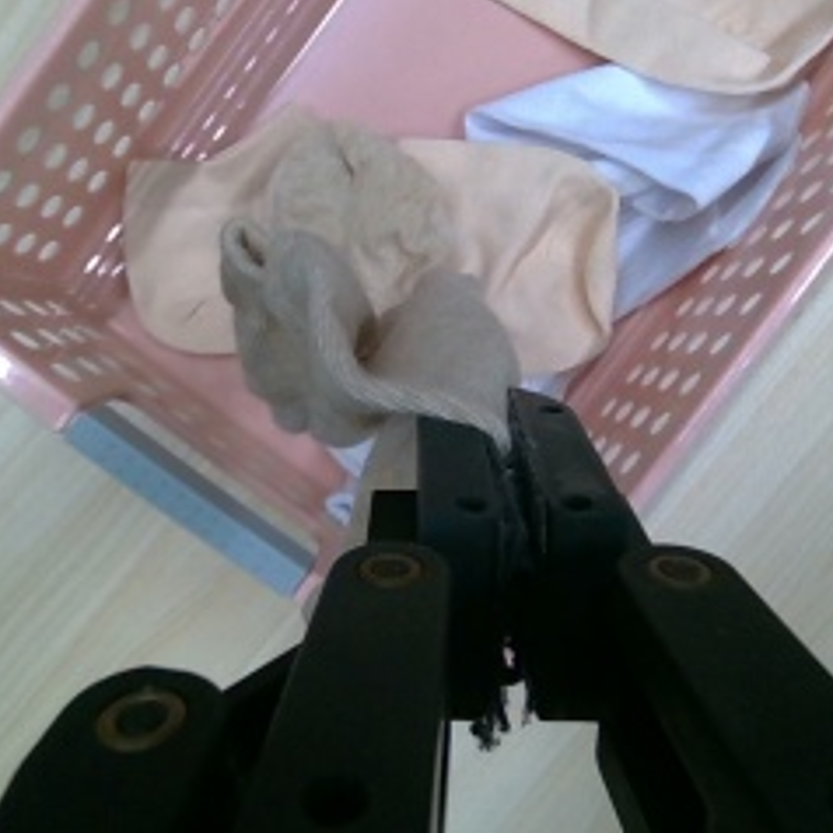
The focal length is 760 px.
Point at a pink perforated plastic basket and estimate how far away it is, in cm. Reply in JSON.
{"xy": [159, 71], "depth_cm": 25.3}
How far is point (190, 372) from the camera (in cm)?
29.0
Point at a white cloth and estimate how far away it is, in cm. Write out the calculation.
Location: (687, 148)
Edges: (600, 66), (736, 235)
Size in the image = sqrt((736 - 600)**2 + (235 - 66)**2) = 217 px
Real size ~ 8.0 cm
Distance from the camera = focal length * real size / size in the image = 760 * 8.0 / 217 = 28.0 cm
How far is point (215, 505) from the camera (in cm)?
21.4
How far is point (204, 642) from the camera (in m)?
0.30
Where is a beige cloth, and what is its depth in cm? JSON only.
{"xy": [705, 40], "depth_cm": 27.3}
